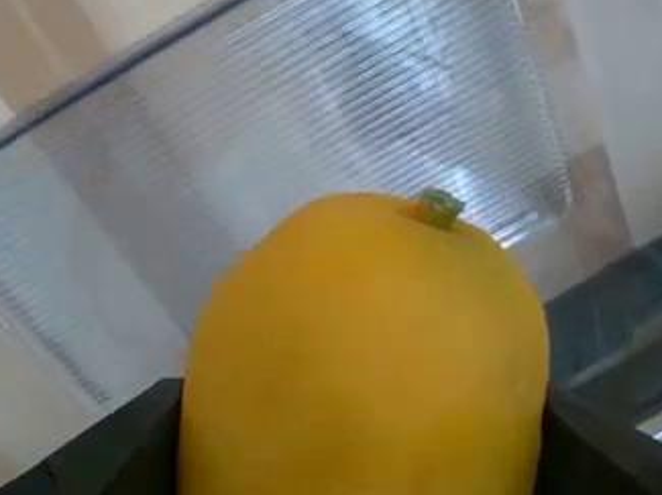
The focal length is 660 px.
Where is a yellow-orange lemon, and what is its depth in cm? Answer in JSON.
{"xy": [361, 426], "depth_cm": 8.1}
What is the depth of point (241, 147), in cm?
22.0
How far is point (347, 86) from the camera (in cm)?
21.8
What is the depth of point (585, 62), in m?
0.238
